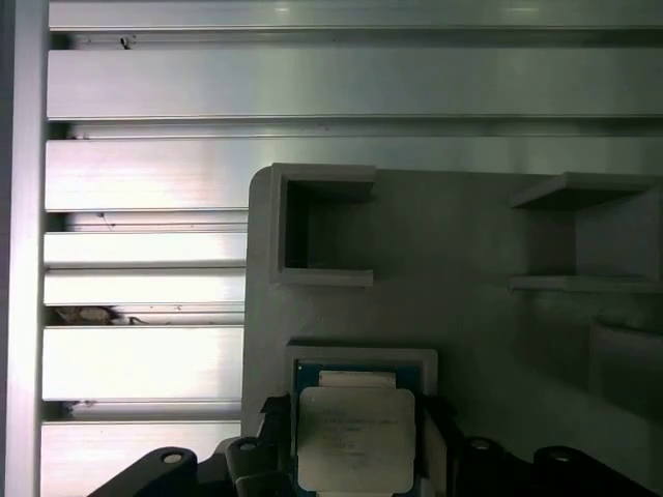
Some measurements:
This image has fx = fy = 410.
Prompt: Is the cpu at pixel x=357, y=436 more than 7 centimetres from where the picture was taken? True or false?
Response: True.

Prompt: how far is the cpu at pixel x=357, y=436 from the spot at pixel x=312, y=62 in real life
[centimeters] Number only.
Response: 15.2

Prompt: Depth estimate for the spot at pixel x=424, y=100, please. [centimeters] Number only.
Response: 17.6

